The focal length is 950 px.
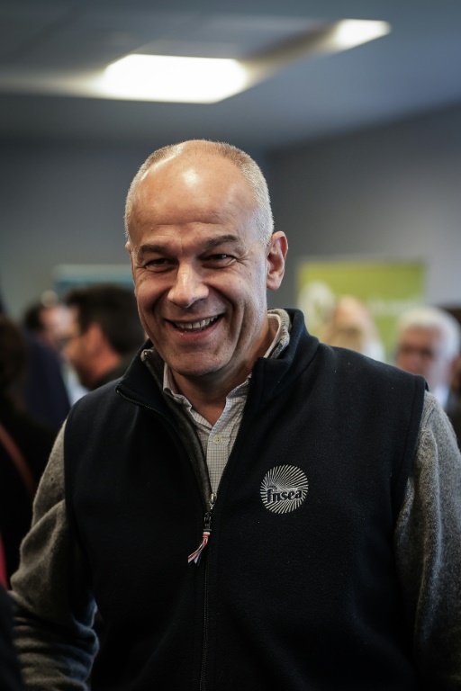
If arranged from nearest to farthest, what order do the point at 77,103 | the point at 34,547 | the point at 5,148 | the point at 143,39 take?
1. the point at 34,547
2. the point at 143,39
3. the point at 77,103
4. the point at 5,148

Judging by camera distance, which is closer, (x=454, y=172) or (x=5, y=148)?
(x=454, y=172)

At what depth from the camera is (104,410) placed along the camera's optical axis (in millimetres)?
1748

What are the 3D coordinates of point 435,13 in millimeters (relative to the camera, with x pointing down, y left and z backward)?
(-1896, -1171, -5414)

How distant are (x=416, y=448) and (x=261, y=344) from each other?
0.34 m

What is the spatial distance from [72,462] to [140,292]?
0.34 meters

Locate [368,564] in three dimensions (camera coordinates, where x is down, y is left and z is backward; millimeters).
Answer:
(349, -220, -1508)

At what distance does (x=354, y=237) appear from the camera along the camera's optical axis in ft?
30.9

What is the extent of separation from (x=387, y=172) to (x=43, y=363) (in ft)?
17.4

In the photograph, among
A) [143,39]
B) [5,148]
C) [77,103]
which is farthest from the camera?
[5,148]

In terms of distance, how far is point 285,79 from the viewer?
7.18 m

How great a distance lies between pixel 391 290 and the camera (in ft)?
26.4

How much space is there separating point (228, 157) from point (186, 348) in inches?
13.3

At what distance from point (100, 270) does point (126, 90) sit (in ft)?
8.79

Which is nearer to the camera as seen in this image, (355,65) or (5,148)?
(355,65)

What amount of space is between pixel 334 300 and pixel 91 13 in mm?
3893

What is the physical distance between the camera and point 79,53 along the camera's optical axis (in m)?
6.45

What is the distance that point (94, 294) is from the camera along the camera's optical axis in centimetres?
414

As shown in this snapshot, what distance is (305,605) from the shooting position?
58.1 inches

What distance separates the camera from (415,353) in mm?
4559

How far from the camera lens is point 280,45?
6.30 meters

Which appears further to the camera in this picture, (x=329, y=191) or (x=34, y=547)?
(x=329, y=191)

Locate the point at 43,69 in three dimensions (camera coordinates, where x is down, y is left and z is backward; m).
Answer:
(-1.99, 1.35, -6.84)
